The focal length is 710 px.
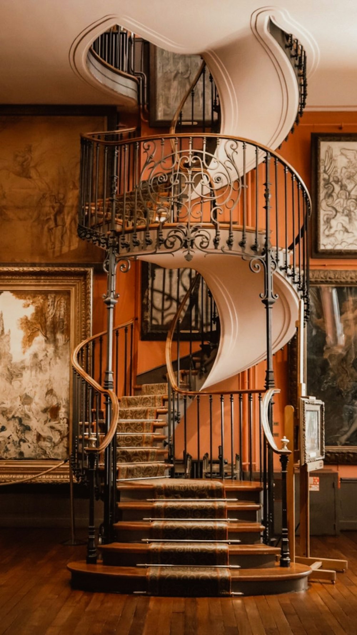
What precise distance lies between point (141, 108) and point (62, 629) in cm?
604

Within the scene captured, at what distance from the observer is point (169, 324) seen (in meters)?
8.00

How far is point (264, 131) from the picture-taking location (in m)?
7.53

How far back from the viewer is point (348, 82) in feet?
26.1

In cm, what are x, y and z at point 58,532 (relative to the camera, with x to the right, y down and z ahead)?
(-123, 221, 729)

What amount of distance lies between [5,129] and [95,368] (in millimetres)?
3021

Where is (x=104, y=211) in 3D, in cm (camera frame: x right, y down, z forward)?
(-63, -90, 602)

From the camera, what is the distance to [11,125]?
328 inches

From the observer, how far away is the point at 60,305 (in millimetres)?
7945

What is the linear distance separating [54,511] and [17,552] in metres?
1.41

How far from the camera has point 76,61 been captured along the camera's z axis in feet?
24.7

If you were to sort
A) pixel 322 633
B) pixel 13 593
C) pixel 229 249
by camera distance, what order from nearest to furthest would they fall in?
1. pixel 322 633
2. pixel 13 593
3. pixel 229 249

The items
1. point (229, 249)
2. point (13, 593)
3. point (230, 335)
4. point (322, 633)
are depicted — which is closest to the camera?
point (322, 633)

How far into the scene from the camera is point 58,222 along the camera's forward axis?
8156 millimetres

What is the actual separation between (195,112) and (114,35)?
1276 mm

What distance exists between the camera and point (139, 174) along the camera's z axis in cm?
810

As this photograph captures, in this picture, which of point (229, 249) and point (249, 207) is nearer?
point (229, 249)

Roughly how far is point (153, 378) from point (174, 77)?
3516 mm

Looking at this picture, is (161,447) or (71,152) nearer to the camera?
(161,447)

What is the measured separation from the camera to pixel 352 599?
4.71 m

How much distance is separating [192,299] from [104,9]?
9.91 feet

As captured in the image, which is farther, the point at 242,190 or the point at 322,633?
the point at 242,190

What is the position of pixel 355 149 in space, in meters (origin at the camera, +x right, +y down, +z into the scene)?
(2.07, -1.97, 8.32)
